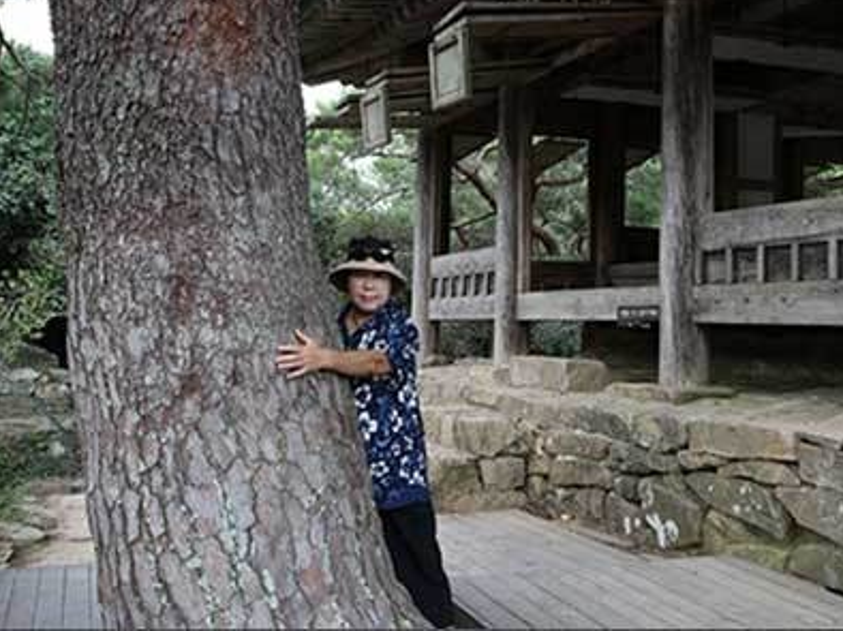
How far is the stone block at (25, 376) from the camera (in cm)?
1061.7
